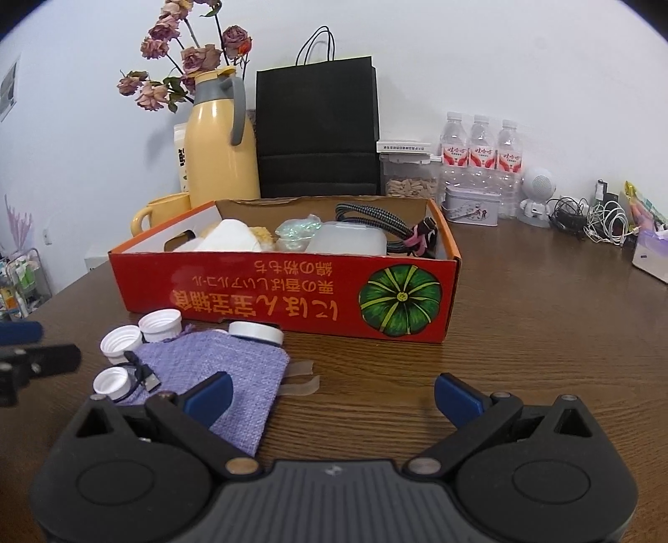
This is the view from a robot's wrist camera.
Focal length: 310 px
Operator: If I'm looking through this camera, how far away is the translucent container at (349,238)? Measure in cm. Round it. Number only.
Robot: 25
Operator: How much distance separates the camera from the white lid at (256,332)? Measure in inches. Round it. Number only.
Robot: 8
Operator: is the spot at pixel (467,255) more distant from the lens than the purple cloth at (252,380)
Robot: Yes
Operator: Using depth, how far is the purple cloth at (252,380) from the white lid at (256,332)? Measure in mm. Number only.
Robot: 36
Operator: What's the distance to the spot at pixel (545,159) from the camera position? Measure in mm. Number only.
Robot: 541
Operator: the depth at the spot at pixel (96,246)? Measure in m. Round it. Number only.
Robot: 0.98
